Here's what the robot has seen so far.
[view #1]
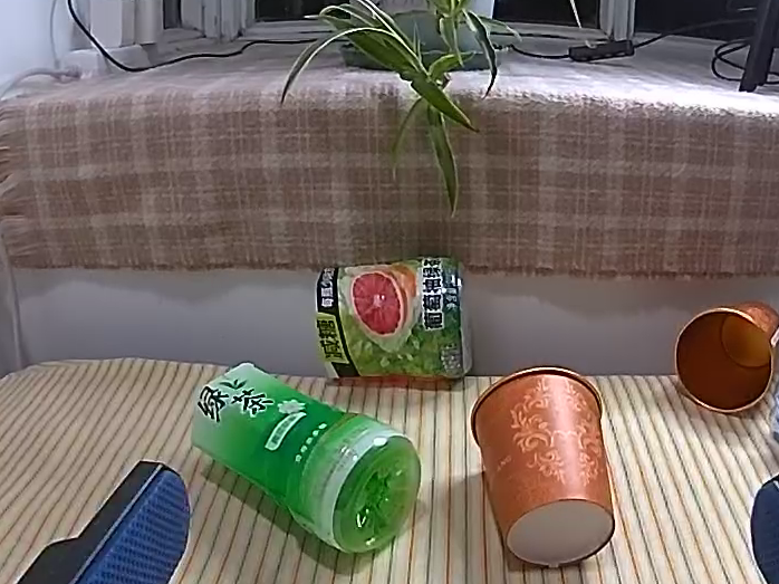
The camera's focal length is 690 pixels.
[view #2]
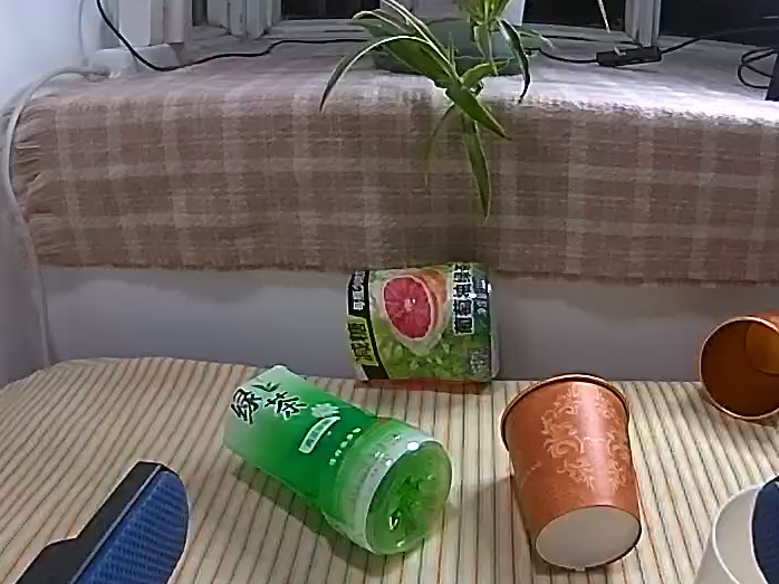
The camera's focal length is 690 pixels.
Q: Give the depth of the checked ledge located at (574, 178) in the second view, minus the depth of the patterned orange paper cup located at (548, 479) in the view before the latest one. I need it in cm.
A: 17.0 cm
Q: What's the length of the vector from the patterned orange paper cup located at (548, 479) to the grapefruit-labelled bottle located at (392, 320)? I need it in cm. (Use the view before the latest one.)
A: approximately 17.0 cm
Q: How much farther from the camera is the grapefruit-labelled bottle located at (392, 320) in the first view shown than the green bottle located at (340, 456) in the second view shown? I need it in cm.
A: 12.3 cm
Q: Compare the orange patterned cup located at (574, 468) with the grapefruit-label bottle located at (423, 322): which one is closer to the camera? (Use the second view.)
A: the orange patterned cup
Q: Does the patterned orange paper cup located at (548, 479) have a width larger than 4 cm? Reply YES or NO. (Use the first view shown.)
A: YES
